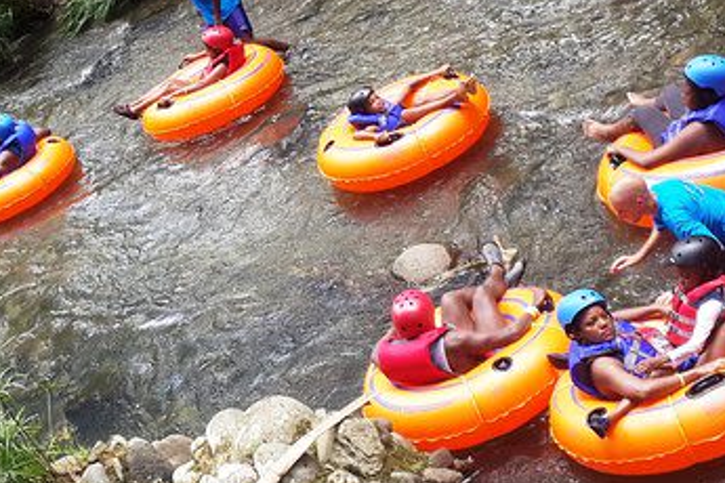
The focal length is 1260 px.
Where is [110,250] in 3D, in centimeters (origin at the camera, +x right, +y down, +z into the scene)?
(-190, 7, 942)

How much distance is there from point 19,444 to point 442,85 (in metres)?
3.93

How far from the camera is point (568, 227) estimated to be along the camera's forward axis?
24.9 feet

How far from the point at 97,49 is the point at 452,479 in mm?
8350

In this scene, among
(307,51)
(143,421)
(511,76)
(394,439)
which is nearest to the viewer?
(394,439)

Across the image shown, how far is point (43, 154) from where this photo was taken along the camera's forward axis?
10.5 m

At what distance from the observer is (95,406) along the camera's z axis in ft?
25.5

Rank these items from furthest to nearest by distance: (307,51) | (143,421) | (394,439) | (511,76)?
1. (307,51)
2. (511,76)
3. (143,421)
4. (394,439)

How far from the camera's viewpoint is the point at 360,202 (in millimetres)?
8757

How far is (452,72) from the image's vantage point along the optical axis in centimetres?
883

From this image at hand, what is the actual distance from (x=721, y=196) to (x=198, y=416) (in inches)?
124

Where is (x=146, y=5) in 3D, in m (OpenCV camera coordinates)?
(-2.39, -2.61, 13.65)

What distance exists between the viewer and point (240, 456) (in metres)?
6.10

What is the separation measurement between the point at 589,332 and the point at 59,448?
2.97 m

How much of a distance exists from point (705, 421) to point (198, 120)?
5775 mm

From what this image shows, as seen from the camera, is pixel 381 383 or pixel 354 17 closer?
pixel 381 383

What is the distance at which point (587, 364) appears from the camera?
580 centimetres

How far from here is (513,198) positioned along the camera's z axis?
8053 millimetres

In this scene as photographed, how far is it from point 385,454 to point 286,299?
7.04ft

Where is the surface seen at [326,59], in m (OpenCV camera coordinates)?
(-0.31, -1.58, 10.86)

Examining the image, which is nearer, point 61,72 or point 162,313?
point 162,313

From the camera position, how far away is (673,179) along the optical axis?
659 centimetres
